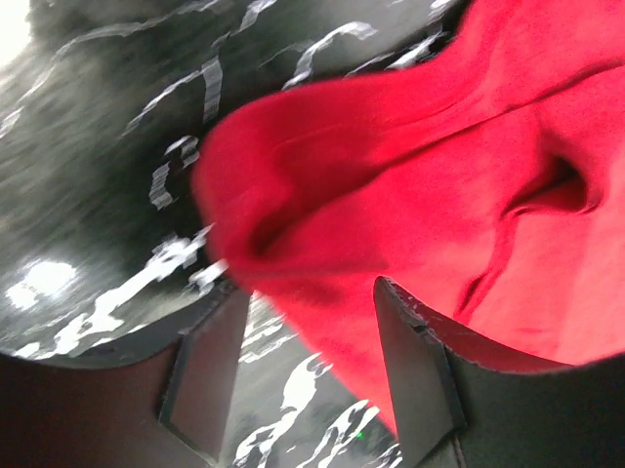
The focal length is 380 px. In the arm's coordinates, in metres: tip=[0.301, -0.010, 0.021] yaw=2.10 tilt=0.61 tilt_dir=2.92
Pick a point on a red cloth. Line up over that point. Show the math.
Red cloth: pixel (461, 175)
Going straight down, the gripper lands at: (309, 286)
Offset right in the image: about 0.073 m
Offset up in the image: about 0.036 m
Image right, in the arm's axes = (cos(yaw), sin(yaw)) = (cos(2.10), sin(2.10)) = (-0.505, 0.863)
Image up, in the arm's axes = (-sin(yaw), cos(yaw)) = (-0.863, -0.505)
Move = offset right * image right + offset up * image up = 0.073 * (-0.505, 0.863) + 0.036 * (-0.863, -0.505) = (-0.068, 0.045) m
Goal = tip + move = (0.301, -0.010) + (-0.068, 0.045) = (0.233, 0.035) m
Distance to move = sqrt((-0.068)^2 + 0.045^2) = 0.082 m
Lined up before moving (within 0.02 m)? 0.082 >= 0.02, so no
